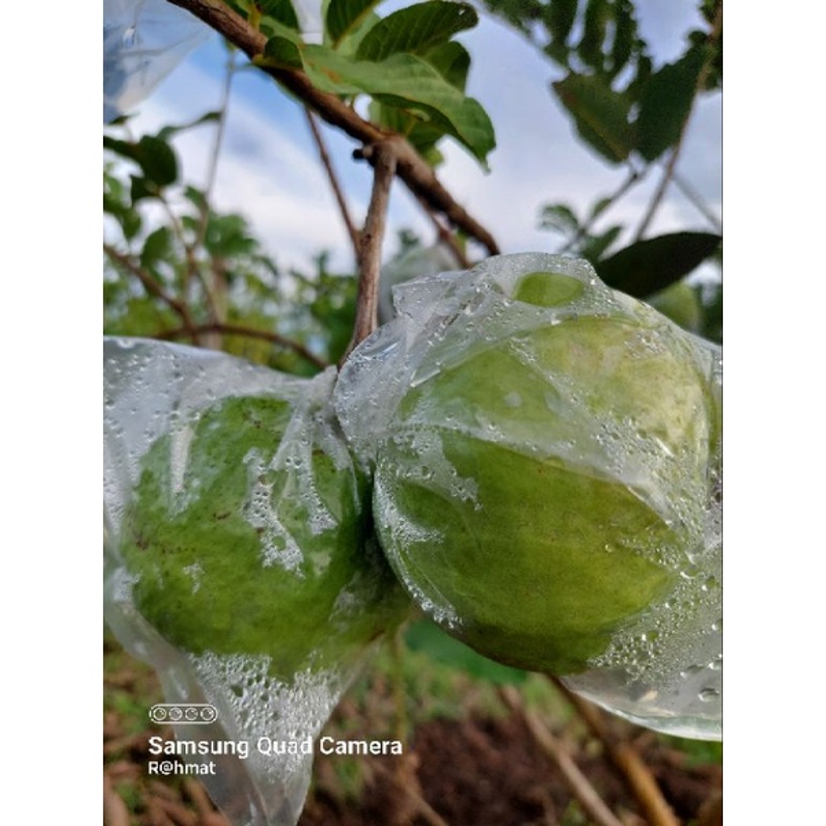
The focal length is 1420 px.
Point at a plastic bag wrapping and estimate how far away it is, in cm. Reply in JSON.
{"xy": [554, 481], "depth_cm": 35.0}
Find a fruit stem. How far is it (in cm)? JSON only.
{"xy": [374, 241], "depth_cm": 41.8}
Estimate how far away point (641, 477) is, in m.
0.354
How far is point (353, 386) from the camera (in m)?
0.398
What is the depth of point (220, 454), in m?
0.390
